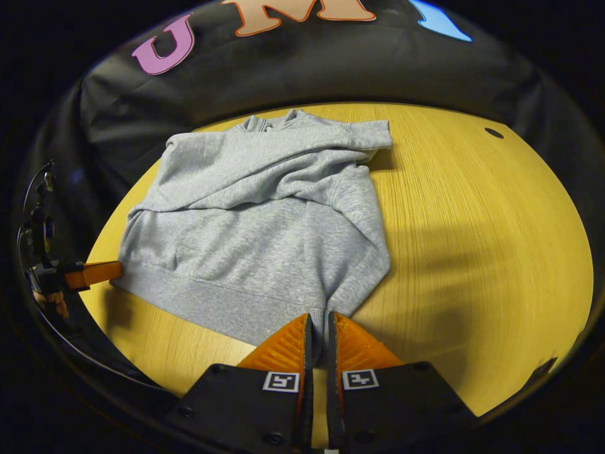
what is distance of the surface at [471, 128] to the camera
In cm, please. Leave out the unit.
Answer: 30.0
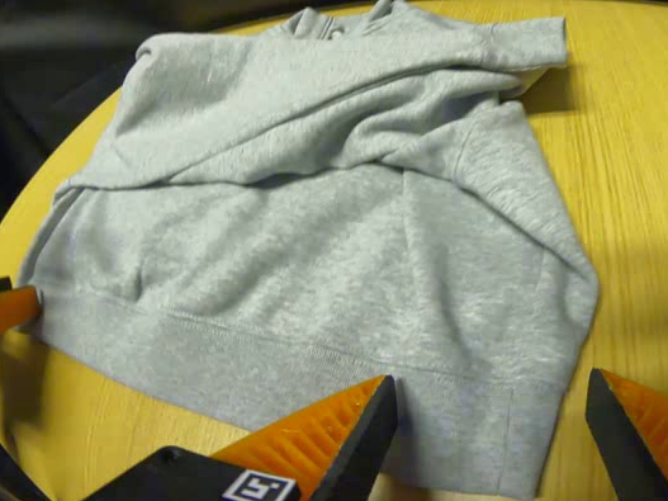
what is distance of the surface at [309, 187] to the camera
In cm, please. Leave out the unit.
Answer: 24.4
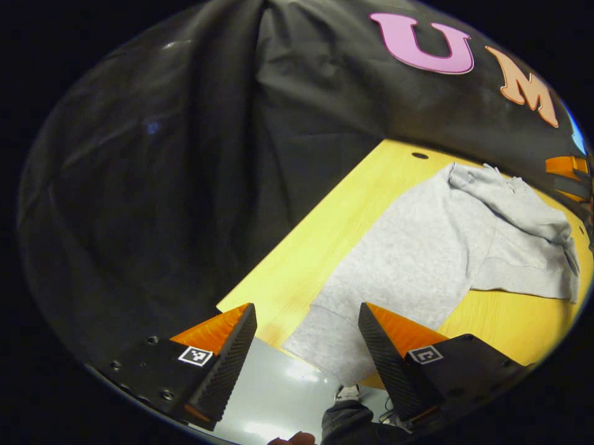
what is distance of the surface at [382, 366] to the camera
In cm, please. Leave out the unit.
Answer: 7.2
